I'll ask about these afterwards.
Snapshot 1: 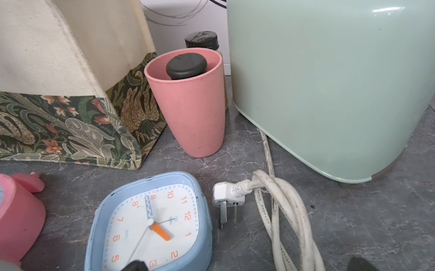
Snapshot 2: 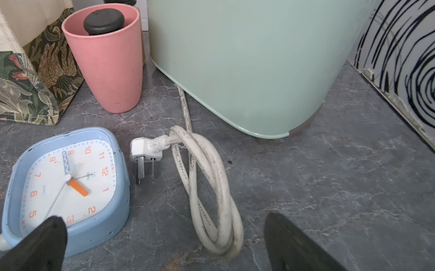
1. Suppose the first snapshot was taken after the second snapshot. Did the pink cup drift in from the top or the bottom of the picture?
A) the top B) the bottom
A)
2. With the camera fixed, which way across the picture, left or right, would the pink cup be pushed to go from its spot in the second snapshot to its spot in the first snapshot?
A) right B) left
A)
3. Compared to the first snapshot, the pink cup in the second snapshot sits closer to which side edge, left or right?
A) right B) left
B)
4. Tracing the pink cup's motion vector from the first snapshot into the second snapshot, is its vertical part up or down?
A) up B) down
A)
